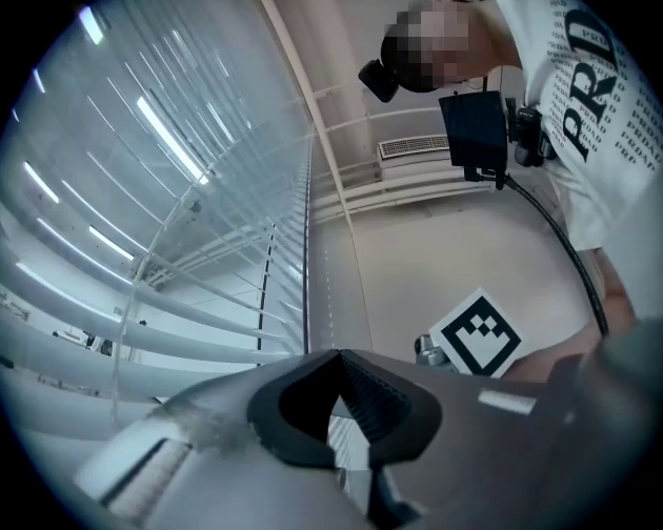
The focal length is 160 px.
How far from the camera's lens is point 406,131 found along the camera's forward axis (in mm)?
1446

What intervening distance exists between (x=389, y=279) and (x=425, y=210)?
1113 mm

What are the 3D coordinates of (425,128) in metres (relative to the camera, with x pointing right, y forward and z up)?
(1.128, 1.388, 1.644)

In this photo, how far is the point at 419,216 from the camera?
180.7cm

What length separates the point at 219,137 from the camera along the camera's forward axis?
0.134 meters

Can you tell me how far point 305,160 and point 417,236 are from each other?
1652 millimetres

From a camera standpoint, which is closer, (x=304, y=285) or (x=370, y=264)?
(x=304, y=285)

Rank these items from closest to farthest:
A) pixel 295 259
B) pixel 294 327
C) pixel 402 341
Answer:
pixel 294 327
pixel 295 259
pixel 402 341

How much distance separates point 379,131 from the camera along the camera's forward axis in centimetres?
145.9

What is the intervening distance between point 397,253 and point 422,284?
41.3cm

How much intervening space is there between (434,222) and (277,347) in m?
2.138

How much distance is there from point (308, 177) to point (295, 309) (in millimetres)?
314

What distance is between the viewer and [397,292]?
144.4cm

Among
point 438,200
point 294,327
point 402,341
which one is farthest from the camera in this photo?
point 438,200

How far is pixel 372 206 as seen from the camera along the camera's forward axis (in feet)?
5.301

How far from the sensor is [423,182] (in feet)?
4.929

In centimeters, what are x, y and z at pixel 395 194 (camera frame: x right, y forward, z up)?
(67.8, 154.6, 76.0)

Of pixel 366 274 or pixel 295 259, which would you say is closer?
pixel 295 259

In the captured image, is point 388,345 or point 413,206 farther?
point 413,206

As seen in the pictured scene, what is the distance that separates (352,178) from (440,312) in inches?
68.34

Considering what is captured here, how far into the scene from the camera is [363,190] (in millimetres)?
1488

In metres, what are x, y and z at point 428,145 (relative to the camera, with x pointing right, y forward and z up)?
(0.999, 1.253, 1.234)

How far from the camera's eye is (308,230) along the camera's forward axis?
254mm
